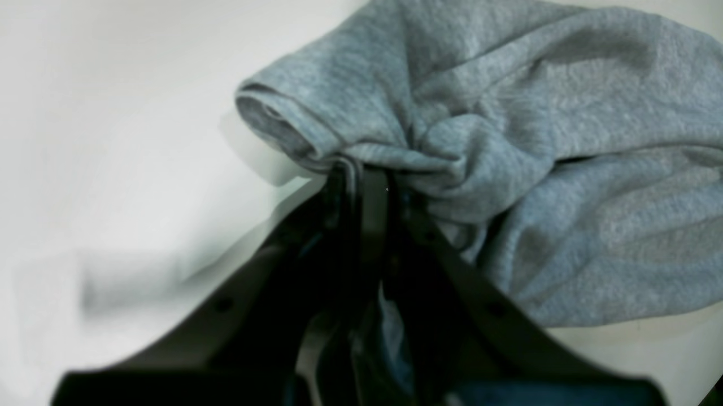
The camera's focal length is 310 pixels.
Kindly provide the distance between the spot at (562,331) and the spot at (114,57). [inches] -> 9.5 inches
What distance separates the T-shirt at (565,140) from the camera, in inches? -> 5.4 inches
Which lies at the greater depth: the spot at (558,299) or the spot at (32,221)? -> The spot at (558,299)
What's the camera's distance to the spot at (589,282), in inches? -> 6.1 inches
Give the depth of the spot at (376,125) relative to the camera. [inches] -> 4.3 inches
Depth reading at the spot at (562,331), in inches? -> 6.8 inches
Range to the spot at (114,57), in inches? -> 4.0 inches
How distant is the T-shirt at (565,140) from the spot at (376,125), in inches? -> 3.6 inches
